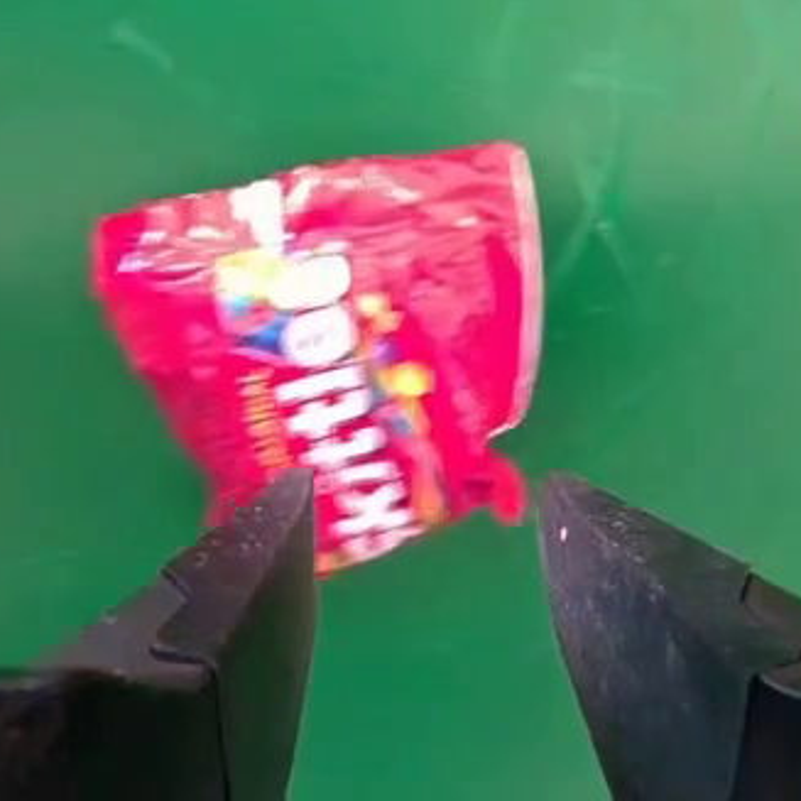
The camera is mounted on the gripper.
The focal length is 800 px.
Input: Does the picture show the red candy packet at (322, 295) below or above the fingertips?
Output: above
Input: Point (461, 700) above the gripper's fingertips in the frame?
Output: no
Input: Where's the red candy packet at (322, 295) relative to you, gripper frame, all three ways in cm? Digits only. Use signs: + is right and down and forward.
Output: -1.6, -2.3, +2.7
